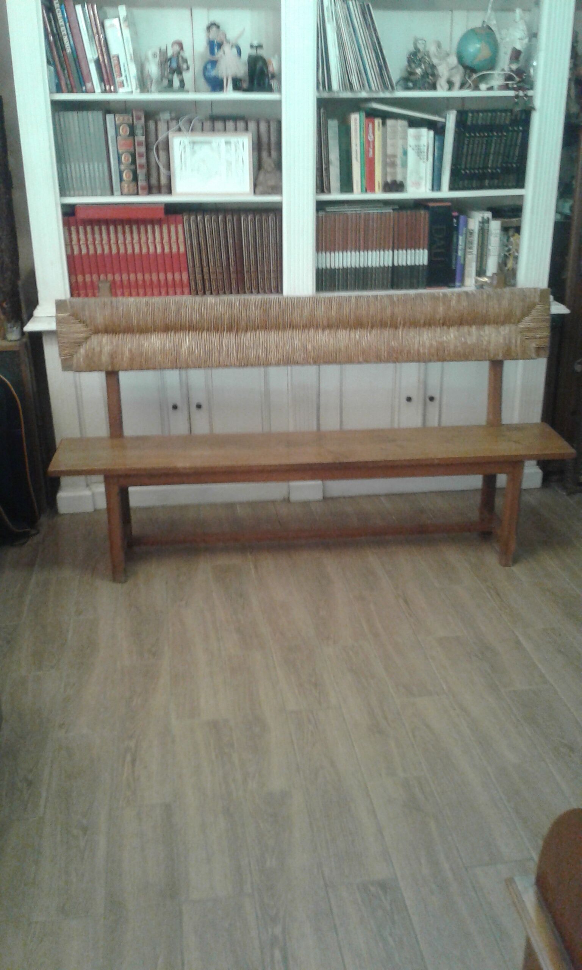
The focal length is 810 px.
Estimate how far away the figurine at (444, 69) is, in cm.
329.4
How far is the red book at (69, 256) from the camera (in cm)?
341.2
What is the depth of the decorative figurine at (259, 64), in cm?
322.3
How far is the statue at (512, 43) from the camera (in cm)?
335.8
